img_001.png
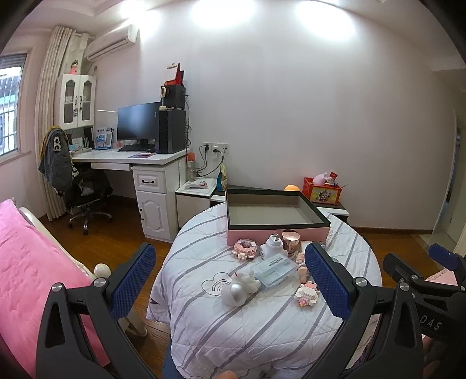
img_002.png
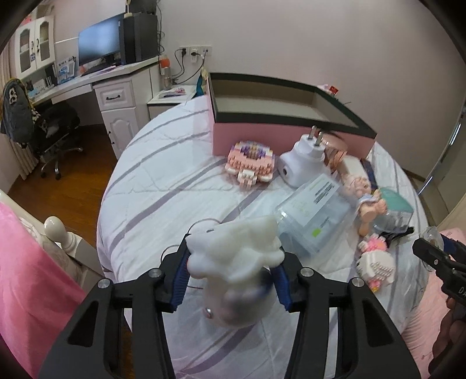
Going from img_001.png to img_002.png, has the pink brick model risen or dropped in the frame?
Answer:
Risen.
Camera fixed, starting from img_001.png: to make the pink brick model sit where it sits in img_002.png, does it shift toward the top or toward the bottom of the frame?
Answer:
Toward the top.
